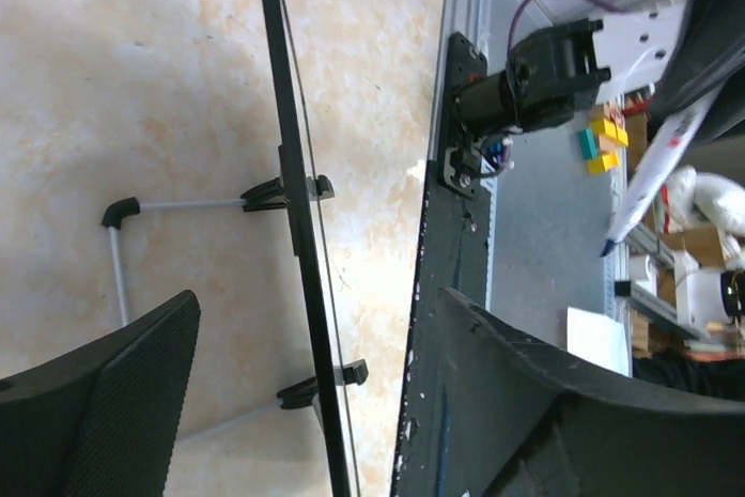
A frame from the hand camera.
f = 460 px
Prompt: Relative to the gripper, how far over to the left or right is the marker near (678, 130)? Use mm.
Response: Estimate: 129 mm to the right.

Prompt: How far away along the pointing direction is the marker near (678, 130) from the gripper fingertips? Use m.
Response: Roughly 0.053 m ahead of the tips.

